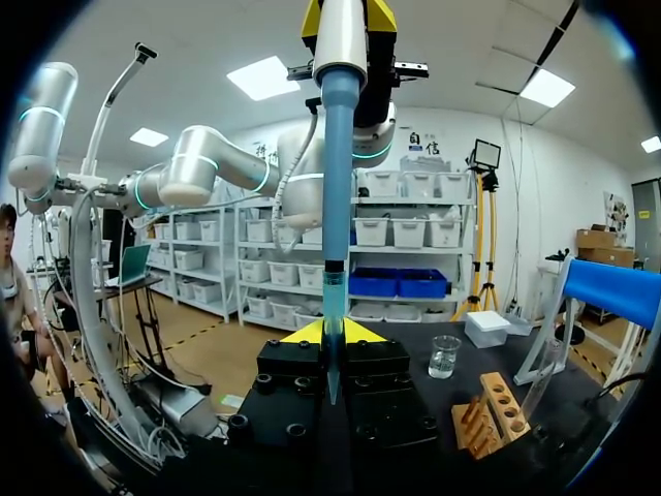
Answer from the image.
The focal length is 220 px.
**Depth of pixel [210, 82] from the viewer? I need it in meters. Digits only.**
1.58

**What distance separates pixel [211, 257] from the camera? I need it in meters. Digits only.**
2.90

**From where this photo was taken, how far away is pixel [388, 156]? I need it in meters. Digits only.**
2.29

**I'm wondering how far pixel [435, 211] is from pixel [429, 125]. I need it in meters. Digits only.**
1.09

